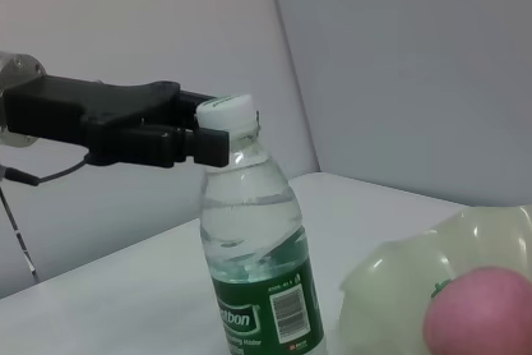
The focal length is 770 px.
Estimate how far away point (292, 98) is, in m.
0.89
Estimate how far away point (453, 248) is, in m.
0.52
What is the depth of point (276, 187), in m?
0.44
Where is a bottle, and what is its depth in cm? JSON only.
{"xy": [254, 239], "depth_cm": 43.9}
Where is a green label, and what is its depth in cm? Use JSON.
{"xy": [271, 317], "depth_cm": 45.1}
